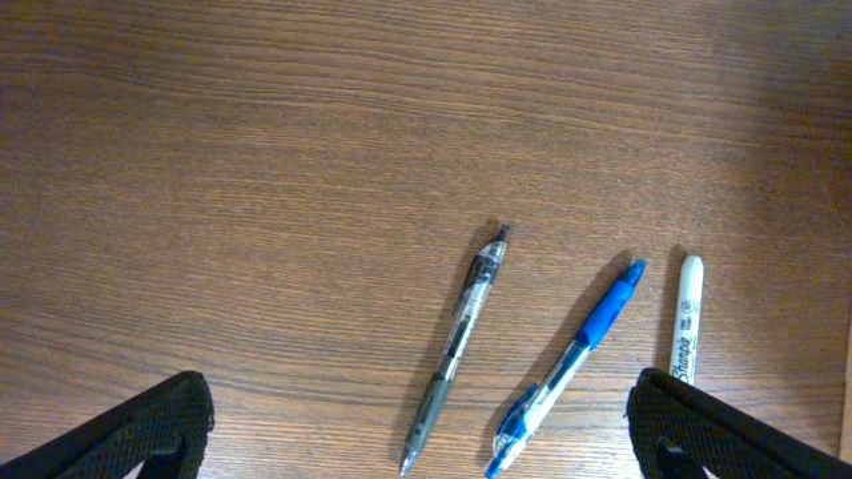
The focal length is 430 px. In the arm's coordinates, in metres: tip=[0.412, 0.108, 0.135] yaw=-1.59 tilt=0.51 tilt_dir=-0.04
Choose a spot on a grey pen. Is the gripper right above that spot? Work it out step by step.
Grey pen: at (489, 258)
Spot straight below the gripper: (420, 316)
Gap right in the image ≈ 0.036 m
Gap up in the image ≈ 0.033 m
Image right, in the arm's axes = (cos(yaw), sin(yaw)) = (cos(-1.59), sin(-1.59)) = (-0.019, -1.000)
Image up, in the arm's axes = (-sin(yaw), cos(yaw)) = (1.000, -0.019)
Move = gap right × image right + gap up × image up = 0.036 × (-0.019, -1.000) + 0.033 × (1.000, -0.019) = (0.032, -0.037) m
Target = tip + move = (0.412, 0.108) + (0.032, -0.037) = (0.444, 0.071) m
Length of the move = √(0.032² + (-0.037)²) = 0.049 m
Lined up (within 0.02 m)? 0.049 ≥ 0.02, so no
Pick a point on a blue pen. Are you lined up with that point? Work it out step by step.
Blue pen: at (525, 417)
Spot straight below the gripper: (420, 316)
Gap right in the image ≈ 0.057 m
Gap up in the image ≈ -0.052 m
Image right, in the arm's axes = (cos(yaw), sin(yaw)) = (cos(-1.59), sin(-1.59)) = (-0.019, -1.000)
Image up, in the arm's axes = (-sin(yaw), cos(yaw)) = (1.000, -0.019)
Move = gap right × image right + gap up × image up = 0.057 × (-0.019, -1.000) + (-0.052) × (1.000, -0.019) = (-0.053, -0.056) m
Target = tip + move = (0.412, 0.108) + (-0.053, -0.056) = (0.359, 0.052) m
Length of the move = √((-0.053)² + (-0.056)²) = 0.077 m
Lined up (within 0.02 m)? 0.077 ≥ 0.02, so no
